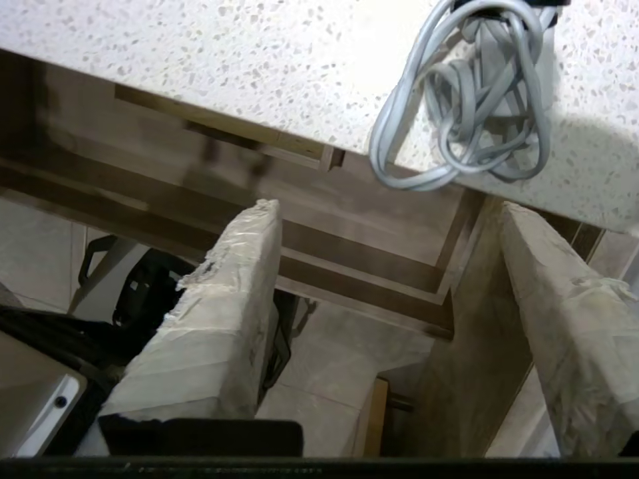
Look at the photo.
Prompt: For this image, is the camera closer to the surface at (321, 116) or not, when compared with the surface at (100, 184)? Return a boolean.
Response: True

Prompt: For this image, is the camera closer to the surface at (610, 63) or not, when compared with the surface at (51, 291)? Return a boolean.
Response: True

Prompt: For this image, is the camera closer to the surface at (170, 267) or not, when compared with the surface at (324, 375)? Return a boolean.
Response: True

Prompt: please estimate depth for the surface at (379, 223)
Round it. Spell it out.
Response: Eighty-nine centimetres

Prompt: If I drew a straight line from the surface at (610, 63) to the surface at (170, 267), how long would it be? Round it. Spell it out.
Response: One hundred two centimetres

